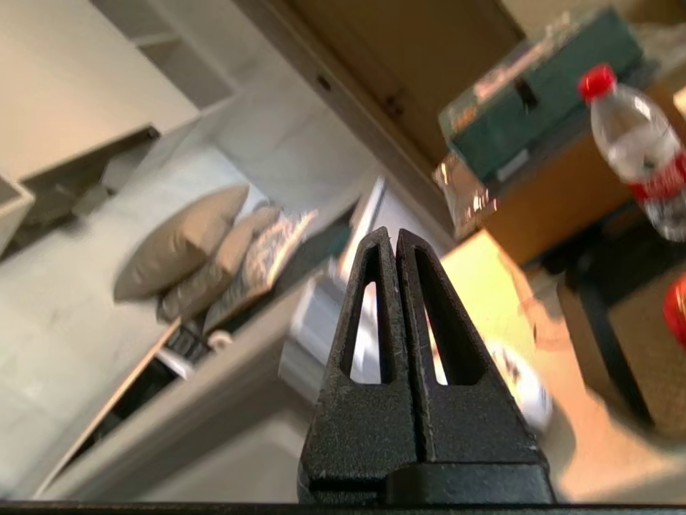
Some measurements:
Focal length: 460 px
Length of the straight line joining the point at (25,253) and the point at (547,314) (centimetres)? ~166.1 centimetres
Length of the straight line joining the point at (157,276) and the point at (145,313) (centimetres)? ~23.0 centimetres
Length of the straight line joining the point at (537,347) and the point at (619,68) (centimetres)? ~40.8 centimetres
